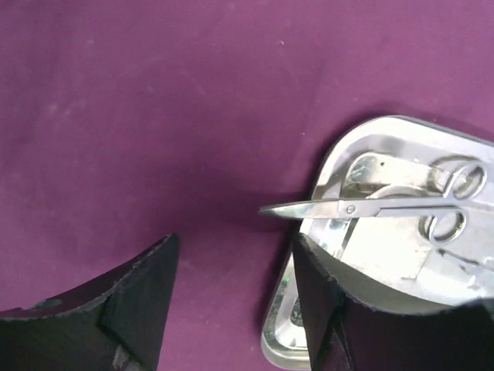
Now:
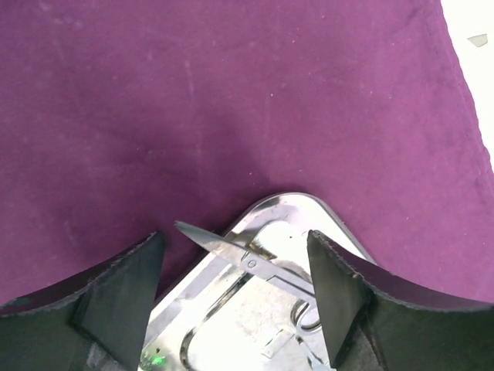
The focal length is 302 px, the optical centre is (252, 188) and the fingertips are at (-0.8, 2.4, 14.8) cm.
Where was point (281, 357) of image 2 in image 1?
[426, 275]
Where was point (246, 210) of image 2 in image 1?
[321, 164]
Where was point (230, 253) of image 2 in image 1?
[324, 211]
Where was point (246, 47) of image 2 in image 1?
[228, 14]
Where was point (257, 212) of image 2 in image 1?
[333, 160]
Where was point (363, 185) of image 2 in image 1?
[443, 67]
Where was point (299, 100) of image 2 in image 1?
[314, 27]
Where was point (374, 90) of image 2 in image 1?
out of view
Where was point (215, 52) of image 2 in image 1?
[202, 42]
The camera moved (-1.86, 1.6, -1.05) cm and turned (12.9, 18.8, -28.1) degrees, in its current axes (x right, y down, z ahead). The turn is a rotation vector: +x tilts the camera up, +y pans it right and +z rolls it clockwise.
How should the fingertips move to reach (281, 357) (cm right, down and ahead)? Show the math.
In image 1: (426, 275)
Lens distortion: small
With the camera's turn undone = (426, 275) rotated by (-12.9, -18.8, 28.1) degrees = (251, 392)
Disparity in y = 392 - 357 = 35 px
Pixels from centre = 392 - 188 = 204 px
Depth = (focal length · move down - pixels from centre · move ahead) / disparity = (302 · 1.6 - 204 · (-1.05)) / 35 = (483.2 - (-214.2)) / 35 = 697.4 / 35 = 19.9 cm
Right of the camera ≈ 2.0 cm
Down from the camera ≈ 11.3 cm
Offset = (right, down, depth) - fingertips = (2.0, 11.3, 19.9) - (-0.8, 2.4, 14.8) = (2.8, 8.9, 5.1) cm
Would closing now pinch that exact spot? no
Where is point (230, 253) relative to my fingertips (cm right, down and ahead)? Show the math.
In image 1: (324, 211)
Lens distortion: small
With the camera's turn undone = (324, 211) rotated by (-12.9, -18.8, 28.1) degrees = (191, 287)
Disparity in x = 191 - 230 = -39 px
Pixels from centre = 191 - 252 = -61 px
Depth = (focal length · move right - pixels from centre · move ahead) / disparity = (302 · (-1.86) - (-61) · (-1.05)) / (-39) = (-561.72 - 64.05) / (-39) = -625.77 / (-39) = 16.0 cm
Right of the camera = (x - centre x) · depth / focal length = (230 - 252) · 16.0 / 302 = -1.2 cm
Down from the camera = (y - centre y) · depth / focal length = (253 - 188) · 16.0 / 302 = 3.4 cm
Offset = (right, down, depth) - fingertips = (-1.2, 3.4, 16.0) - (-0.8, 2.4, 14.8) = (-0.4, 1.0, 1.2) cm
Would closing now pinch that exact spot? maybe
